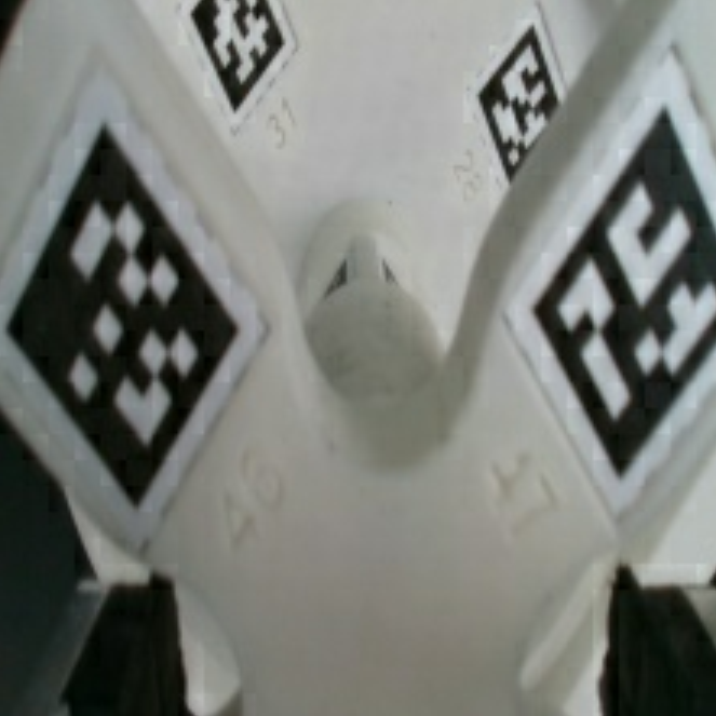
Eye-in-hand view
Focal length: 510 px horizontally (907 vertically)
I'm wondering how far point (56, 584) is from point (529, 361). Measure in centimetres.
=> roughly 19.4 cm
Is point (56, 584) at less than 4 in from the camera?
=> No.
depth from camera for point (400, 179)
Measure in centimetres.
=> Approximately 16.7 cm.
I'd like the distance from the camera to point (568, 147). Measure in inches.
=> 2.4 in from the camera.
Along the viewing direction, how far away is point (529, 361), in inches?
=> Looks like 2.5 in.
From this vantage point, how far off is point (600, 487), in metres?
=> Approximately 0.067 m.
